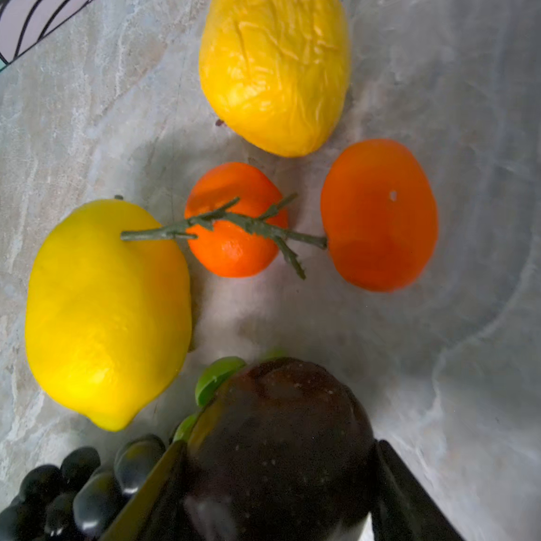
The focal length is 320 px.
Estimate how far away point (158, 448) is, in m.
0.123
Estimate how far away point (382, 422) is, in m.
0.124
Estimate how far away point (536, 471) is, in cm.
10.4
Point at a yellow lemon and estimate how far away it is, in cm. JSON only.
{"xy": [273, 45], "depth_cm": 9.0}
